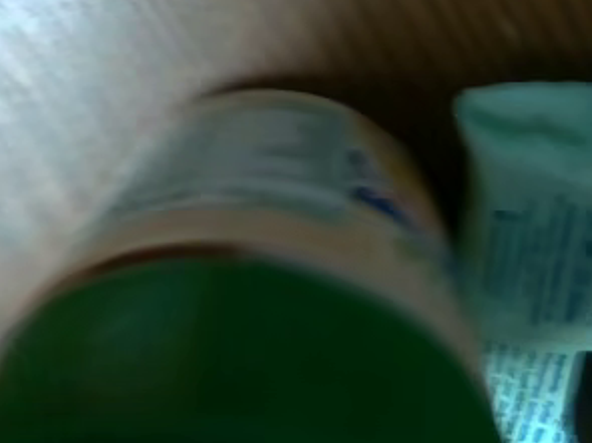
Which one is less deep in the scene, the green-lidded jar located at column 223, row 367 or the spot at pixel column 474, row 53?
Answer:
the green-lidded jar located at column 223, row 367
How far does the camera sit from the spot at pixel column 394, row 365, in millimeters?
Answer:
69 mm
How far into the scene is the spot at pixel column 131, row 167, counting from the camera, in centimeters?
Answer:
12.8 cm
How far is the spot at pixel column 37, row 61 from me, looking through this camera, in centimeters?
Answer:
12.3 cm
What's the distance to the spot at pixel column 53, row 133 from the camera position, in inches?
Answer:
5.1 in
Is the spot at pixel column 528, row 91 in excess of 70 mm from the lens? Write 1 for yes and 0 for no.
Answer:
1
